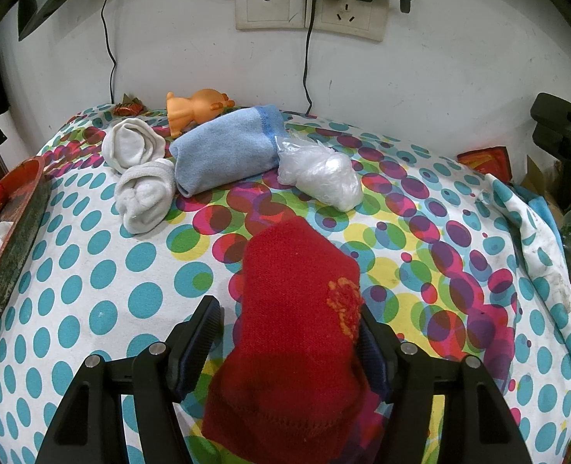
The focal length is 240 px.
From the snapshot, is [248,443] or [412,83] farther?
[412,83]

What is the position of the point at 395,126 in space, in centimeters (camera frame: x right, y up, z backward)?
(13.5, 13.0, -25.1)

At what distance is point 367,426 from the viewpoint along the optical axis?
8.1 cm

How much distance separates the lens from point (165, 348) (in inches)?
2.70

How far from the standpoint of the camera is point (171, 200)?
0.159 metres

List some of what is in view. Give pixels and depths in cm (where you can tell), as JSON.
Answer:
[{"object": "red sock", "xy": [295, 334], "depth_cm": 7.5}, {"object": "blue rolled towel", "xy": [226, 148], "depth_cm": 16.5}, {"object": "orange toy", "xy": [195, 107], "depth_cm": 22.8}, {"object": "clear plastic bag", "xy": [319, 171]}]

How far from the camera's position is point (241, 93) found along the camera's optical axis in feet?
0.917

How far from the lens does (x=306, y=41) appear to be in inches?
8.10

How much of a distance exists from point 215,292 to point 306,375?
3.06 inches

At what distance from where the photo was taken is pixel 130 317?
114 millimetres

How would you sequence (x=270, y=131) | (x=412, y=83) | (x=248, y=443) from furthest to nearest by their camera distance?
(x=412, y=83)
(x=270, y=131)
(x=248, y=443)

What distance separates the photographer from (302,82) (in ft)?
0.815

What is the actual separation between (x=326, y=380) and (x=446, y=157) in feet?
0.977

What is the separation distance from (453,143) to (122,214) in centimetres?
35.7

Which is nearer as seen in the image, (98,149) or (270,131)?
(270,131)

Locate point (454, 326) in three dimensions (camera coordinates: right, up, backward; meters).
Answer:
(0.106, -0.058, -0.113)

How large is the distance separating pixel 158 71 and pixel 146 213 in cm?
28.9

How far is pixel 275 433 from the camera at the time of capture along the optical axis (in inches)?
2.27
